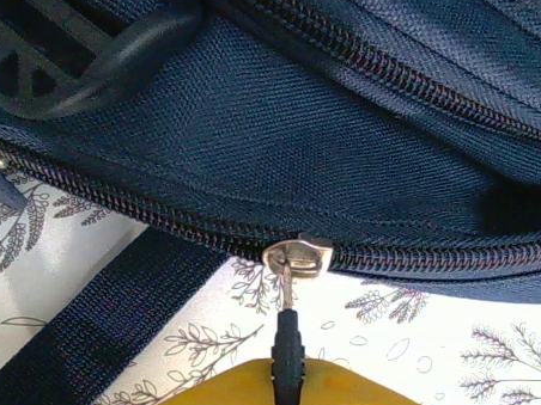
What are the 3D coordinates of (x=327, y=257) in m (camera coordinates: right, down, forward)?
(0.013, 0.012, 0.103)

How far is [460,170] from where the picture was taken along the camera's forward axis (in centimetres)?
12.4

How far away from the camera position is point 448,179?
0.408 ft

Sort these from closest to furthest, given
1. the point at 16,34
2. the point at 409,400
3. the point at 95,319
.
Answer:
the point at 409,400 < the point at 16,34 < the point at 95,319

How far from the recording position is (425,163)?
0.401 feet

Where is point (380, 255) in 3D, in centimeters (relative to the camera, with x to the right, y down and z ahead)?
(2.5, 1.2, 10.6)

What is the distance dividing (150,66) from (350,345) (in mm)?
106

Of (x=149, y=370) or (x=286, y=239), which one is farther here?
(x=149, y=370)

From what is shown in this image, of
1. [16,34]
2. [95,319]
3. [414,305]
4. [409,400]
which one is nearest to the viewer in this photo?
[409,400]

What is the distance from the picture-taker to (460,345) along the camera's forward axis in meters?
0.16

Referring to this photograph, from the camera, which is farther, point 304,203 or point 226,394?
point 304,203

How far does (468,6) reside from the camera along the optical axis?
0.10m

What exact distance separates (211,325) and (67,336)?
40 mm

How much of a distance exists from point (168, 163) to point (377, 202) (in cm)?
5.3

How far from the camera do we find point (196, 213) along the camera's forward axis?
4.18 inches

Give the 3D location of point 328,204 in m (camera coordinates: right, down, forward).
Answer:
(0.014, 0.001, 0.116)

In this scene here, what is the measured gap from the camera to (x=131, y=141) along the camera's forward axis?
4.26 inches

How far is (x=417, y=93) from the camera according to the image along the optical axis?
0.11 metres

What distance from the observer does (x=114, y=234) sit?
5.53 inches

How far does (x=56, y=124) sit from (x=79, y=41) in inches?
0.76

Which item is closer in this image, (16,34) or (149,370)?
(16,34)

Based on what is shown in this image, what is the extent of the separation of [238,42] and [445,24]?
45mm

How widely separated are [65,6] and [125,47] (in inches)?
0.59
